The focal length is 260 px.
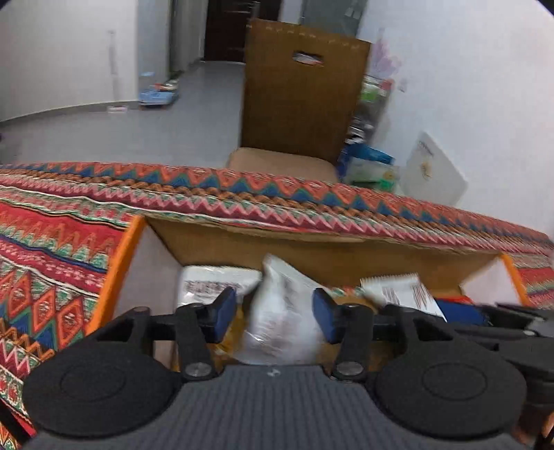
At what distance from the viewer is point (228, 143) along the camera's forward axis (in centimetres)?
177.4

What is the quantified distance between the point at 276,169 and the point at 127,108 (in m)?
2.111

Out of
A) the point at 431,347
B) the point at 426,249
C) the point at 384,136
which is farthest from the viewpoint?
the point at 384,136

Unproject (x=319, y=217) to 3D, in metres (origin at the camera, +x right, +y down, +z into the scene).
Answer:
(0.047, -0.015, 0.277)

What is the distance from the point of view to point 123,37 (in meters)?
1.479

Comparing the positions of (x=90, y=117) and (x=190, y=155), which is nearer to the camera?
(x=190, y=155)

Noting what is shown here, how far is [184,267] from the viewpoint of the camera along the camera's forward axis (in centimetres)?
19.1

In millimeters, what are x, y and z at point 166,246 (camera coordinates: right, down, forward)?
(-79, 11, 175)

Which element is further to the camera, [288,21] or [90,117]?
[288,21]

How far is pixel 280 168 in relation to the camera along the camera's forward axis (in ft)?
2.606

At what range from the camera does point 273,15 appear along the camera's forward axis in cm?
300.2

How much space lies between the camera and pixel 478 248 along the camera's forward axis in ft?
0.613

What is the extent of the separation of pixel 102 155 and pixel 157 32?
154.0 centimetres

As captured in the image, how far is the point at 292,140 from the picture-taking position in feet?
2.753

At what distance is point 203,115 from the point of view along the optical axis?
2037 millimetres

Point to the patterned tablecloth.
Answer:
(52, 263)

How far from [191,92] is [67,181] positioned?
8.730 ft

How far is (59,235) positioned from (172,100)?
2494 millimetres
